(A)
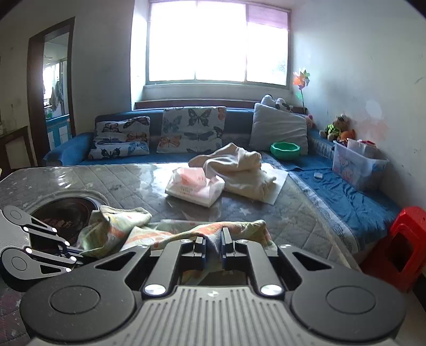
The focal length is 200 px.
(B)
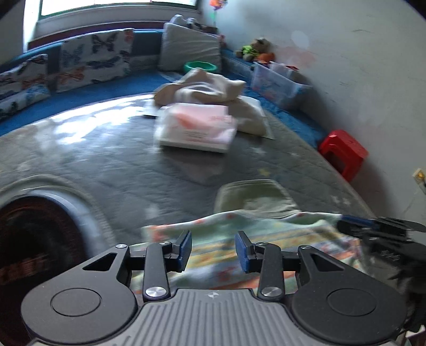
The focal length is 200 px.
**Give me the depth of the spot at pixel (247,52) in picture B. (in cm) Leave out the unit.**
154.7

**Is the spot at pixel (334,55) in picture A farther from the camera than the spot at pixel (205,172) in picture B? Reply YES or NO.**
YES.

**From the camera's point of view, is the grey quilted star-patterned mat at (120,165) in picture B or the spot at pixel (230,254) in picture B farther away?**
grey quilted star-patterned mat at (120,165) in picture B

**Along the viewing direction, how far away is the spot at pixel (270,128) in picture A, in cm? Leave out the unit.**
183.0

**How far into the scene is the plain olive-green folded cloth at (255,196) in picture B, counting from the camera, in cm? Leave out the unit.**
27.1

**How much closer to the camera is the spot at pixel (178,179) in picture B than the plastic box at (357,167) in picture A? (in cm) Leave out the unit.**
85.0

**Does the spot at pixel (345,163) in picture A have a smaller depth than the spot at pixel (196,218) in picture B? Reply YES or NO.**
NO.

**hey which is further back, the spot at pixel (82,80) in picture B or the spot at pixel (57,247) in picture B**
spot at pixel (82,80) in picture B

